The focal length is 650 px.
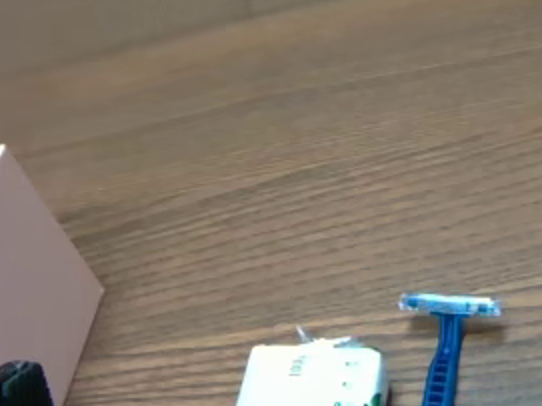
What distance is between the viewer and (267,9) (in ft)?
2.007

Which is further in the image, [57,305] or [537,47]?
[537,47]

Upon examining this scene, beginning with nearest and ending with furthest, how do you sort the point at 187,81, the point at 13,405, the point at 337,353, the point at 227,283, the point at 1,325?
the point at 13,405
the point at 337,353
the point at 1,325
the point at 227,283
the point at 187,81

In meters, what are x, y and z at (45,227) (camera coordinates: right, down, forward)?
(-0.109, 0.011, 0.332)

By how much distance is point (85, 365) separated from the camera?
34.2cm

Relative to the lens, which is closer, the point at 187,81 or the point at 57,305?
the point at 57,305

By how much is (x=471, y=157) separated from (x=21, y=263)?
0.802 feet

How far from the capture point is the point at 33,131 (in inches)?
22.17

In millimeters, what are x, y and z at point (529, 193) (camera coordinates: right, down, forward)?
(139, -5, 337)

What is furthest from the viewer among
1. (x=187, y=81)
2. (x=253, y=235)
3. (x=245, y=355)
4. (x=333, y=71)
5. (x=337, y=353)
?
(x=187, y=81)

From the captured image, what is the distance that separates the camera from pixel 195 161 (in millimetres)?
456

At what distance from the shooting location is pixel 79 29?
63.7 centimetres

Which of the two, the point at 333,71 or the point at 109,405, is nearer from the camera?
the point at 109,405

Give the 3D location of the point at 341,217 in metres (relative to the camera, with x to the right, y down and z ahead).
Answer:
(0.041, 0.008, 0.368)

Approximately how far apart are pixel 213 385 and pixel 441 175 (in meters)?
0.170

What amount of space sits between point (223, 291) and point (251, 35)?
0.312 m

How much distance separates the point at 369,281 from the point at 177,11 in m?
0.393

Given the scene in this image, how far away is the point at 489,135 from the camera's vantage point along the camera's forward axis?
0.384m

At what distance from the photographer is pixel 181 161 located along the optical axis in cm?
46.1

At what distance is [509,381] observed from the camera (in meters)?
0.260

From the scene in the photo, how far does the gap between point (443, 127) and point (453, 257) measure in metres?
0.114

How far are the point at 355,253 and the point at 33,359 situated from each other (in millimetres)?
160

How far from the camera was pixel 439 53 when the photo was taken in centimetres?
47.3
